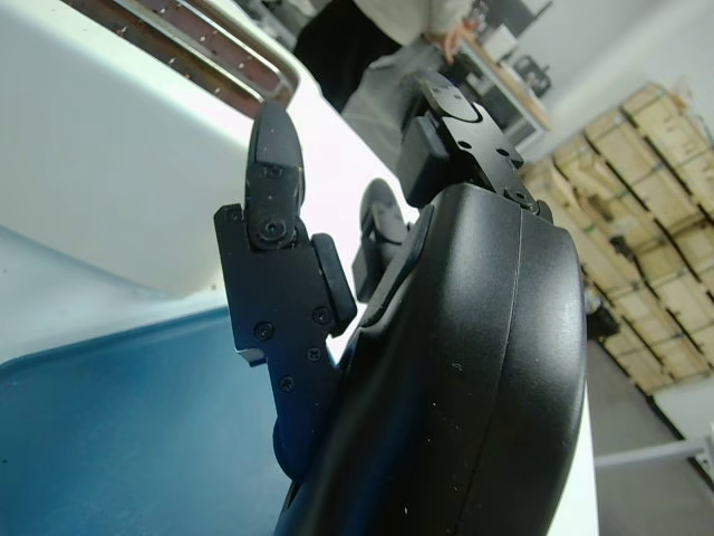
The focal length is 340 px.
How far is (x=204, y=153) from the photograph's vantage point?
0.158 m

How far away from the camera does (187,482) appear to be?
19.7 centimetres

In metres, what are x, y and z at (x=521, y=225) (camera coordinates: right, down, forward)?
(0.039, -0.009, 0.075)

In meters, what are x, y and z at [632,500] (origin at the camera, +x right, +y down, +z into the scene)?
(1.785, 1.484, 2.038)

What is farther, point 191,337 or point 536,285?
point 191,337

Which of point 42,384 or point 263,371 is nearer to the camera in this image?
point 42,384

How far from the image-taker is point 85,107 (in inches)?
5.67

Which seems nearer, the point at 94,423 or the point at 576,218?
the point at 94,423

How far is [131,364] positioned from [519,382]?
0.230 meters

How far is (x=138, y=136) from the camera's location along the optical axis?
0.154 meters

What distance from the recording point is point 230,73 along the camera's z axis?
187 millimetres

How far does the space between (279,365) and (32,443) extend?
18.7cm

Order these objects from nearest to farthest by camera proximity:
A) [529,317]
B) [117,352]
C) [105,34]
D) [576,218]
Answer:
[529,317] → [105,34] → [117,352] → [576,218]

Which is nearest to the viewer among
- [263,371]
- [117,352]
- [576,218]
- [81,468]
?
[81,468]

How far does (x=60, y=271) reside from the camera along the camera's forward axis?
21.6cm

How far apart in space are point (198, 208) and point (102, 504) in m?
0.162

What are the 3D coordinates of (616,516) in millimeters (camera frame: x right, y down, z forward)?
(1554, 1457, 1878)

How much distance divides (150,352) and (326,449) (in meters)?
0.205

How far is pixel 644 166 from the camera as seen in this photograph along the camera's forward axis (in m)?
2.196

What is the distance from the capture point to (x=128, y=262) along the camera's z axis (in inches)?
8.70

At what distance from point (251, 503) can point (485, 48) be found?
3003 mm

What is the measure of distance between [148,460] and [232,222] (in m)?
0.187

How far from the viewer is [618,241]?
251.2cm
